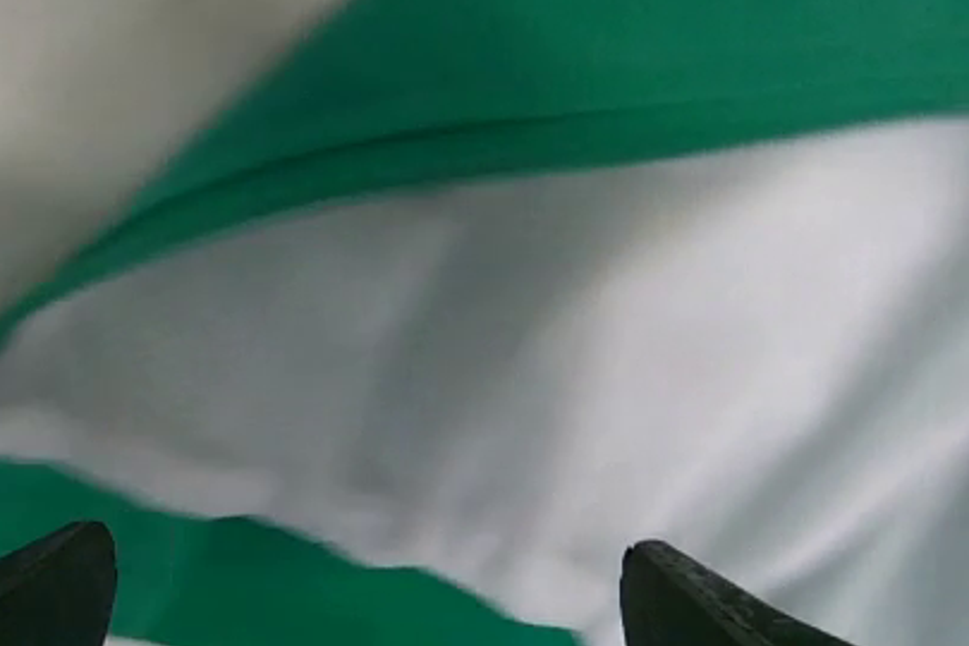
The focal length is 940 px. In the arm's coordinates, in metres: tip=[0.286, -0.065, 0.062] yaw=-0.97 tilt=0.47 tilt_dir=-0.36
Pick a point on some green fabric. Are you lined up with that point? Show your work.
Green fabric: pixel (620, 10)
Going straight down, the gripper lands at: (279, 399)
Offset right in the image ≈ 0.064 m
Offset up in the image ≈ 0.067 m
Image right, in the arm's axes = (cos(yaw), sin(yaw)) = (cos(-0.97), sin(-0.97)) = (0.565, -0.825)
Image up, in the arm's axes = (-sin(yaw), cos(yaw)) = (0.825, 0.565)
Move = offset right * image right + offset up * image up = 0.064 * (0.565, -0.825) + 0.067 * (0.825, 0.565) = (0.091, -0.015) m
New position = tip + move = (0.286, -0.065) + (0.091, -0.015) = (0.377, -0.080) m
Distance to move = sqrt(0.091^2 + (-0.015)^2) = 0.092 m
Lined up (within 0.02 m)? 0.092 >= 0.02, so no
